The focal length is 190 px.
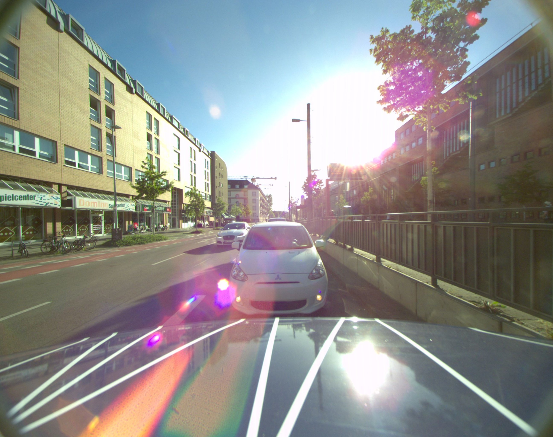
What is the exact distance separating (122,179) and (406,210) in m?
50.4

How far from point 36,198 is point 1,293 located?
526 inches

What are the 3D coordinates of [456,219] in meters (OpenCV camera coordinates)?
(27.37, -0.11, 29.65)

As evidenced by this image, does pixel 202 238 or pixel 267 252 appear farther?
pixel 202 238

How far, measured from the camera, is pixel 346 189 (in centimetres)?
7766

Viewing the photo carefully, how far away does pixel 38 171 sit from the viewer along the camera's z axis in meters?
14.1

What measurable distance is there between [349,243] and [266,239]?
245 centimetres

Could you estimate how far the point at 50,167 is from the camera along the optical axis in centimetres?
1489

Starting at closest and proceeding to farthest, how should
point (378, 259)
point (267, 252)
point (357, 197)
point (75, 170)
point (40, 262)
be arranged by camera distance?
1. point (378, 259)
2. point (267, 252)
3. point (40, 262)
4. point (75, 170)
5. point (357, 197)

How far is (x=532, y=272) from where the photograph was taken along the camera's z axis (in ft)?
4.98

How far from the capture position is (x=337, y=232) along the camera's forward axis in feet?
21.8

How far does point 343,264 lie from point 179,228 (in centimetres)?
3555

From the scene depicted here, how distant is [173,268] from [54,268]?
201 inches

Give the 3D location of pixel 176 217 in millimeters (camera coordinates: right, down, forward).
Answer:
(-18246, -635, 34911)

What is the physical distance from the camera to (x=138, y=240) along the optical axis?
50.2ft

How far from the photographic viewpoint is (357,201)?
66762 mm

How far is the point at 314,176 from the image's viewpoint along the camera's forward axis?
1757 cm

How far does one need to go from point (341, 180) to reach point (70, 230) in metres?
23.0

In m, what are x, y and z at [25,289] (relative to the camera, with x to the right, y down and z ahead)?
(-6.90, 1.89, 5.32)

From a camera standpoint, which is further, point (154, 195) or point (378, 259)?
point (154, 195)

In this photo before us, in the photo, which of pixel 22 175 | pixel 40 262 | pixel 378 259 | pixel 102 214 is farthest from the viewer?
pixel 102 214

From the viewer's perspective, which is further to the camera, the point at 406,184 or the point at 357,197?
the point at 357,197

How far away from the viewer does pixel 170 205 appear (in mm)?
31511
